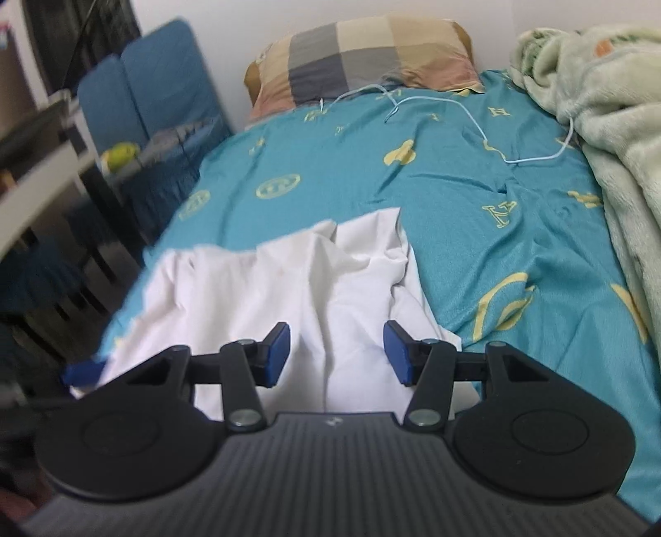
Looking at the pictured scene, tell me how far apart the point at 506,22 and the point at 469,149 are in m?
0.995

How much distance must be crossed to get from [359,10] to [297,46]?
312mm

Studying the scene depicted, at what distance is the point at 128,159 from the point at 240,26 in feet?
2.265

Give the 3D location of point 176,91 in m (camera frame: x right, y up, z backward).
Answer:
(-0.688, 0.715, -1.057)

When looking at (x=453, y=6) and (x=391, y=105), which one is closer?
(x=391, y=105)

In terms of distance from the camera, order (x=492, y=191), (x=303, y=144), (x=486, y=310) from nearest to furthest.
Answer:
1. (x=486, y=310)
2. (x=492, y=191)
3. (x=303, y=144)

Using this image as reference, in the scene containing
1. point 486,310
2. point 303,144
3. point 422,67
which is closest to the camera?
point 486,310

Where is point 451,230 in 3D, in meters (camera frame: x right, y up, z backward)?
(0.121, 0.027, -0.304)

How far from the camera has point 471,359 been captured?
85 mm

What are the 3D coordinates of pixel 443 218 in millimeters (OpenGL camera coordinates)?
(119, 42, -323)

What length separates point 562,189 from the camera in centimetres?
32.4

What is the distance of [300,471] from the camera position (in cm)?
4.2

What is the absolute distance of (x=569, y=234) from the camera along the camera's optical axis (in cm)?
26.7

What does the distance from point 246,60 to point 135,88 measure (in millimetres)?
524

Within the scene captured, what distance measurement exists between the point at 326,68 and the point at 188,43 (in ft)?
2.270

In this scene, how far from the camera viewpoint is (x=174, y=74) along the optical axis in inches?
39.89

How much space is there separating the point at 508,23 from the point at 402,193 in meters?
1.169

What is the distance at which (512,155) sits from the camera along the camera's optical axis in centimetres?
41.6

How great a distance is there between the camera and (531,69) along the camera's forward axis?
1.699ft

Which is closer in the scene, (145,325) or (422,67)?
(145,325)

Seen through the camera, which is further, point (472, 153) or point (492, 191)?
point (472, 153)

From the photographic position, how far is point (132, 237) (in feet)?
2.508

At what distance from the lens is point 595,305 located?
19.6 cm
